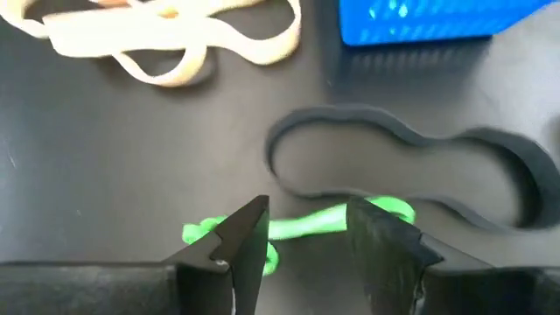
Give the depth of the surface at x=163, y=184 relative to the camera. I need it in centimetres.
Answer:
The surface at x=163, y=184 sits about 16.4 centimetres away.
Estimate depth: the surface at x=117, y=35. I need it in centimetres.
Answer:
Maybe 16.8 centimetres.
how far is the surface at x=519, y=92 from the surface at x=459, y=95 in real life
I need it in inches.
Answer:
Straight line: 1.2 inches.
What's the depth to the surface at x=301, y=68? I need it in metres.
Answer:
0.169 metres.
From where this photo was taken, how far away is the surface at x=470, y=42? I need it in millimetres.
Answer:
161 millimetres, roughly.
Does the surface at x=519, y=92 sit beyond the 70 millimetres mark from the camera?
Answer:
yes
